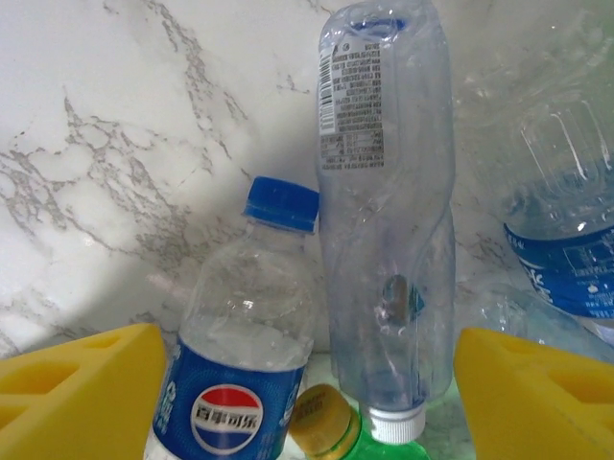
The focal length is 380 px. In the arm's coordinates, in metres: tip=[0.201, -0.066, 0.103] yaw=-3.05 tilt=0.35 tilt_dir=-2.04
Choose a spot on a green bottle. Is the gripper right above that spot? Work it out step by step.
Green bottle: pixel (324, 428)
Spot straight below the gripper: (282, 270)
Error right in the picture ≈ 0.017 m
Error up in the picture ≈ -0.073 m
Picture right, in the arm's axes = (cos(yaw), sin(yaw)) = (cos(-3.05), sin(-3.05)) = (-0.996, -0.091)
Picture up, in the arm's axes = (-sin(yaw), cos(yaw)) = (0.091, -0.996)
Move = error right × picture right + error up × picture up = 0.017 × (-0.996, -0.091) + (-0.073) × (0.091, -0.996) = (-0.024, 0.071) m
Target = tip + move = (0.201, -0.066) + (-0.024, 0.071) = (0.177, 0.005) m
Length of the move = √((-0.024)² + 0.071²) = 0.075 m
Lined up (within 0.02 m)? 0.075 ≥ 0.02, so no
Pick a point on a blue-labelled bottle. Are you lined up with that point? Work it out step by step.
Blue-labelled bottle: pixel (244, 345)
Spot straight below the gripper: (282, 270)
Error right in the picture ≈ -0.016 m
Error up in the picture ≈ -0.024 m
Picture right, in the arm's axes = (cos(yaw), sin(yaw)) = (cos(-3.05), sin(-3.05)) = (-0.996, -0.091)
Picture up, in the arm's axes = (-sin(yaw), cos(yaw)) = (0.091, -0.996)
Move = error right × picture right + error up × picture up = -0.016 × (-0.996, -0.091) + (-0.024) × (0.091, -0.996) = (0.014, 0.025) m
Target = tip + move = (0.201, -0.066) + (0.014, 0.025) = (0.215, -0.041) m
Length of the move = √(0.014² + 0.025²) = 0.029 m
Lined up (within 0.02 m)? 0.029 ≥ 0.02, so no
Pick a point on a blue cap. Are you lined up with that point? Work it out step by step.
Blue cap: pixel (282, 203)
Spot straight below the gripper: (282, 270)
Error right in the picture ≈ 0.001 m
Error up in the picture ≈ 0.027 m
Picture right, in the arm's axes = (cos(yaw), sin(yaw)) = (cos(-3.05), sin(-3.05)) = (-0.996, -0.091)
Picture up, in the arm's axes = (-sin(yaw), cos(yaw)) = (0.091, -0.996)
Move = error right × picture right + error up × picture up = 0.001 × (-0.996, -0.091) + 0.027 × (0.091, -0.996) = (0.001, -0.027) m
Target = tip + move = (0.201, -0.066) + (0.001, -0.027) = (0.202, -0.093) m
Length of the move = √(0.001² + (-0.027)²) = 0.027 m
Lined up (within 0.02 m)? 0.027 ≥ 0.02, so no
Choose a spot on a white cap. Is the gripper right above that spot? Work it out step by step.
White cap: pixel (401, 426)
Spot straight below the gripper: (282, 270)
Error right in the picture ≈ 0.052 m
Error up in the picture ≈ -0.074 m
Picture right, in the arm's axes = (cos(yaw), sin(yaw)) = (cos(-3.05), sin(-3.05)) = (-0.996, -0.091)
Picture up, in the arm's axes = (-sin(yaw), cos(yaw)) = (0.091, -0.996)
Move = error right × picture right + error up × picture up = 0.052 × (-0.996, -0.091) + (-0.074) × (0.091, -0.996) = (-0.059, 0.069) m
Target = tip + move = (0.201, -0.066) + (-0.059, 0.069) = (0.142, 0.003) m
Length of the move = √((-0.059)² + 0.069²) = 0.091 m
Lined up (within 0.02 m)? 0.091 ≥ 0.02, so no
